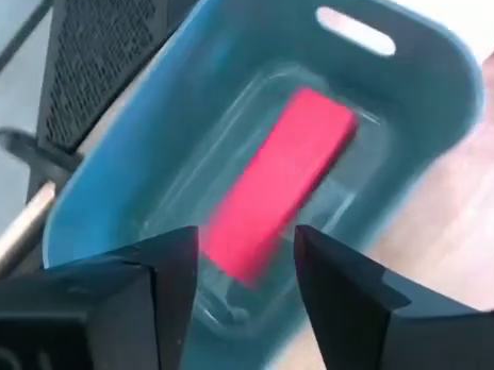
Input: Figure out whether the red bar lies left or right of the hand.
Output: Right.
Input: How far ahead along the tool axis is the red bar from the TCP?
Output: 5.7 cm.
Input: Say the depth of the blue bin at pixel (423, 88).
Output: 12.7 cm.
